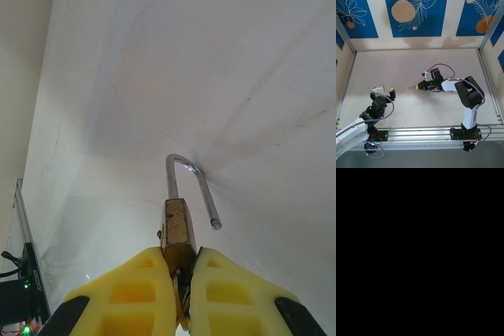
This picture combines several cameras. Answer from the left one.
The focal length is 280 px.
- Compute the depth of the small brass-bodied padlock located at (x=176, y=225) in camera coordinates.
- Roughly 92mm from the viewpoint.
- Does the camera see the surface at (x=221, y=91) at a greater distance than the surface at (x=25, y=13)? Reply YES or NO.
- NO.
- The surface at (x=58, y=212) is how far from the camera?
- The depth is 373mm.
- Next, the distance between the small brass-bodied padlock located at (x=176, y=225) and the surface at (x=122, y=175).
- I'd say 147mm.
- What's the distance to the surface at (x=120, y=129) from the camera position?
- Roughly 241mm from the viewpoint.
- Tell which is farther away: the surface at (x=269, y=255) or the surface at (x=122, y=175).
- The surface at (x=122, y=175) lies farther out.
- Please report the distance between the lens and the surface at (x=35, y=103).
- Looks like 592mm.
